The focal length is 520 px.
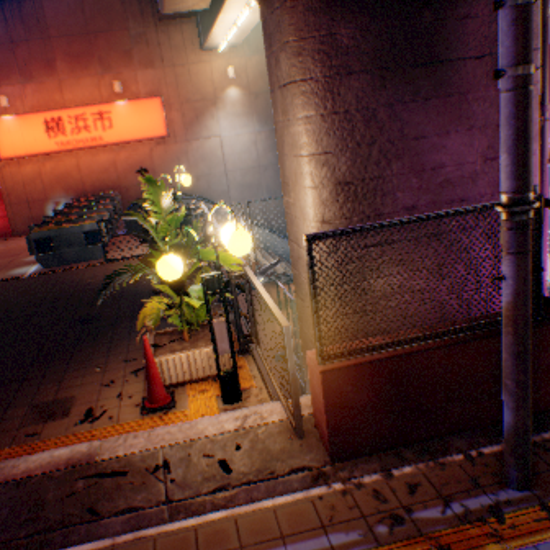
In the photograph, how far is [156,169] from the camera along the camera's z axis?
72.3 feet

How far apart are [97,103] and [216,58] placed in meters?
5.22

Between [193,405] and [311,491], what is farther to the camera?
[193,405]

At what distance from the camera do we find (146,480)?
4.90m

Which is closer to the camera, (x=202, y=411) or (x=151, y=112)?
(x=202, y=411)

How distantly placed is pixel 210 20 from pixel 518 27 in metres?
15.4

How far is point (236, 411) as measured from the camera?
5.71 meters

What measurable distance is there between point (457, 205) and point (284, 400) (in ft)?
10.3

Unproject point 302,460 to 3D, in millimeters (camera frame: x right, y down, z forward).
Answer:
(248, 1768, 4991)

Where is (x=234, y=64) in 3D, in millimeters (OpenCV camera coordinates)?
(-1703, -8727, 21714)

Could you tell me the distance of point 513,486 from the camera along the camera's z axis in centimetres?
444

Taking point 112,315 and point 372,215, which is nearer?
point 372,215

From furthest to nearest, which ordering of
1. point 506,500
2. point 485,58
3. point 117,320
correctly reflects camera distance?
point 117,320 → point 485,58 → point 506,500

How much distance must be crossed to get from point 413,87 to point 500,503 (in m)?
4.29

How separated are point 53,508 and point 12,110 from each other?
64.7 feet

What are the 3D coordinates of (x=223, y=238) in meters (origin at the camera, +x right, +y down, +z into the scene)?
(-0.57, -0.40, 5.71)

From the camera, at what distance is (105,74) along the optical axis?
20.7 meters

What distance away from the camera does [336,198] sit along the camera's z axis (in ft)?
20.0

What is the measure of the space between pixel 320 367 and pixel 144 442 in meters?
2.03

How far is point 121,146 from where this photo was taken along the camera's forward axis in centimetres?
2153

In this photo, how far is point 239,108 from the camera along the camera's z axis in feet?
72.8

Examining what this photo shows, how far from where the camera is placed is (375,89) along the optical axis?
586cm

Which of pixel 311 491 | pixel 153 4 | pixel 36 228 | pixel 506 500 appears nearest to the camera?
pixel 506 500
